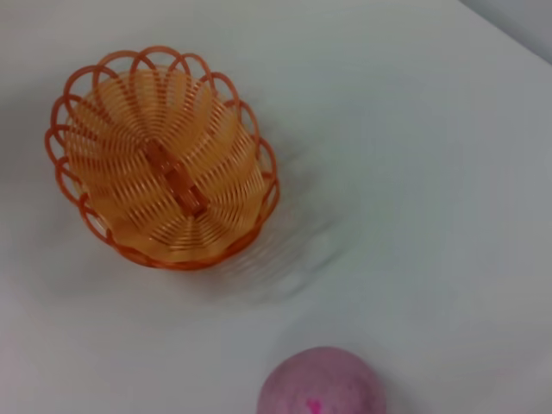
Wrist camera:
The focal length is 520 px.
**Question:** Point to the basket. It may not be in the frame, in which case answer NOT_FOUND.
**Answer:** (x=173, y=250)

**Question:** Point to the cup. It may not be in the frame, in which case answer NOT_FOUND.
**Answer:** NOT_FOUND

